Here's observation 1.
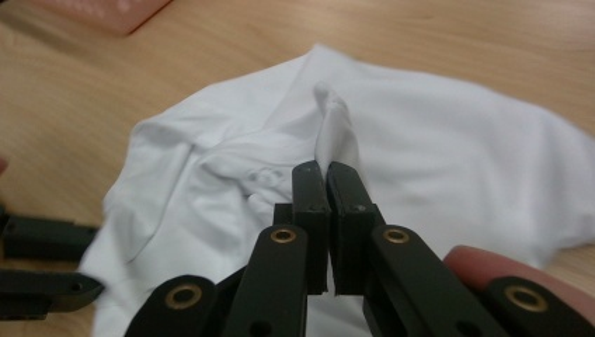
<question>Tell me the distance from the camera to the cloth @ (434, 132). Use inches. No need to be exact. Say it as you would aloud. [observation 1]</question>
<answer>six inches</answer>
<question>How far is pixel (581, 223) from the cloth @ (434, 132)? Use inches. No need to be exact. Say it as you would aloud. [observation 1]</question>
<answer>three inches</answer>
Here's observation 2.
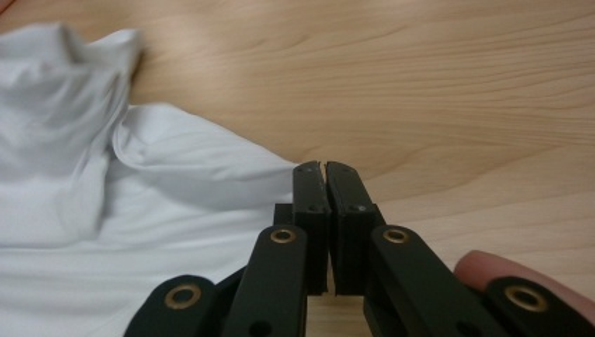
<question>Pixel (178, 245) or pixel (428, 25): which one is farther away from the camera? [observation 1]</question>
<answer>pixel (428, 25)</answer>
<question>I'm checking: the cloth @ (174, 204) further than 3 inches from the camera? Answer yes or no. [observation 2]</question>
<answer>yes</answer>
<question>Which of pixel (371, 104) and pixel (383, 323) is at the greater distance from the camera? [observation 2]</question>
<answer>pixel (371, 104)</answer>
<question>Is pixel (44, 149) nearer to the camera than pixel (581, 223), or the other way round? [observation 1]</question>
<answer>pixel (581, 223)</answer>
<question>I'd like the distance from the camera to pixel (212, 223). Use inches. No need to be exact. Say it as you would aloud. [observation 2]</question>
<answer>six inches</answer>
